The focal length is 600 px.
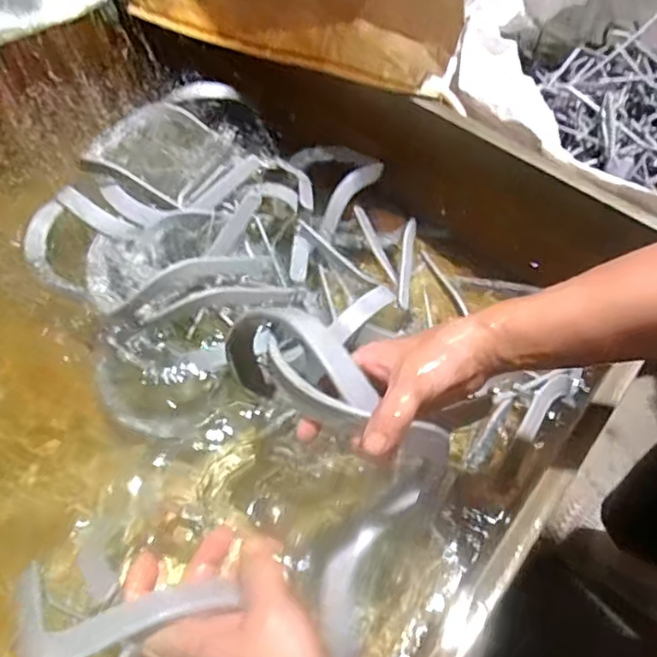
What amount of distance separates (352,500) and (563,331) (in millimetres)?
291

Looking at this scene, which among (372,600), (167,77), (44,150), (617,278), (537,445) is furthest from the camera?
(167,77)

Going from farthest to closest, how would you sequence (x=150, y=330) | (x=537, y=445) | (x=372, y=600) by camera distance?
(x=150, y=330)
(x=537, y=445)
(x=372, y=600)

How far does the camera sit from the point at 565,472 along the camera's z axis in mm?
498

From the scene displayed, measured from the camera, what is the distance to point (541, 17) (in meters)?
0.90

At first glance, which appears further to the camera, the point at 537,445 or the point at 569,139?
the point at 569,139

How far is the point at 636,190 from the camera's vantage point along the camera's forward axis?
655 mm

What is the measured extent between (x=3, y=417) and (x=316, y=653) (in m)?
0.58

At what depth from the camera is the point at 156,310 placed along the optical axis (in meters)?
0.70

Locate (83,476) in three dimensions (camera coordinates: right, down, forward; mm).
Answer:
(-280, 169, 708)

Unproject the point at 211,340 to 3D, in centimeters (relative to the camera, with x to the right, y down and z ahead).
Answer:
(-13.2, 1.4, 68.7)

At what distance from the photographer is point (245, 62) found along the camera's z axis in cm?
86.5

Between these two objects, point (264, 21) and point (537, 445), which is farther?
point (264, 21)

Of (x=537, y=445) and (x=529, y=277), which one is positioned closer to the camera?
(x=537, y=445)

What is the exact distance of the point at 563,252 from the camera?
726 mm

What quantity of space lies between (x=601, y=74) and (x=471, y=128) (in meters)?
0.26

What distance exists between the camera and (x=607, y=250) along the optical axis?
2.274 ft

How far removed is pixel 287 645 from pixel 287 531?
27.7 centimetres

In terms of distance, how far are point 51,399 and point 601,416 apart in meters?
0.62

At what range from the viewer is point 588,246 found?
706mm

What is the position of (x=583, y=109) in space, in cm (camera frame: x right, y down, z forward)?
(36.6, -31.4, 82.5)

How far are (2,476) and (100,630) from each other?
46.1cm

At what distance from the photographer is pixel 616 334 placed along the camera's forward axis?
0.37 m
